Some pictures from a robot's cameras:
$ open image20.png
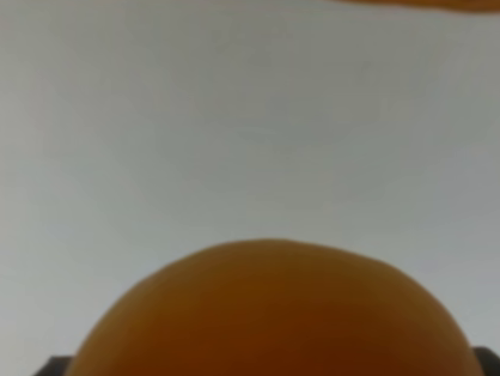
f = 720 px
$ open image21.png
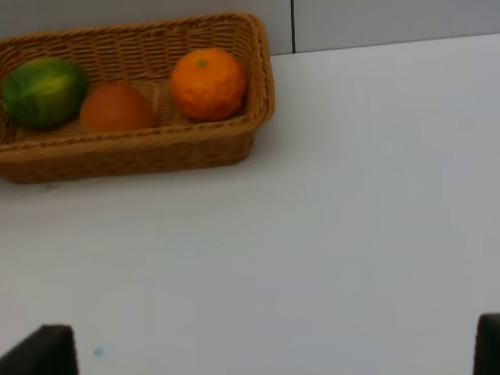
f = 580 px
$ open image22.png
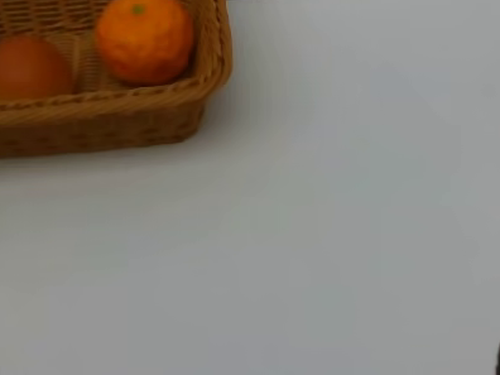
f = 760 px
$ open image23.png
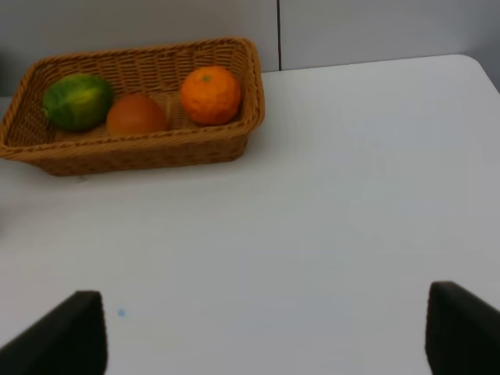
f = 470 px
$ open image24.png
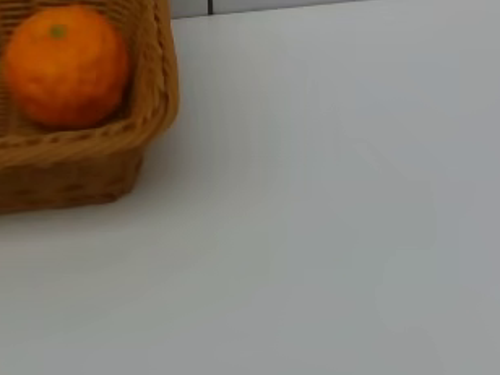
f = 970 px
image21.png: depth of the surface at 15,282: 0.49 metres
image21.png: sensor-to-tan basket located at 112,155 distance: 0.53 metres
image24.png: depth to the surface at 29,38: 0.58 metres
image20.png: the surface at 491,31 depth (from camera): 0.23 metres
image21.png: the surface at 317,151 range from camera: 0.58 metres
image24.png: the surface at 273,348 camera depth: 0.49 metres
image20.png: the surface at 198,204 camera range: 0.23 metres
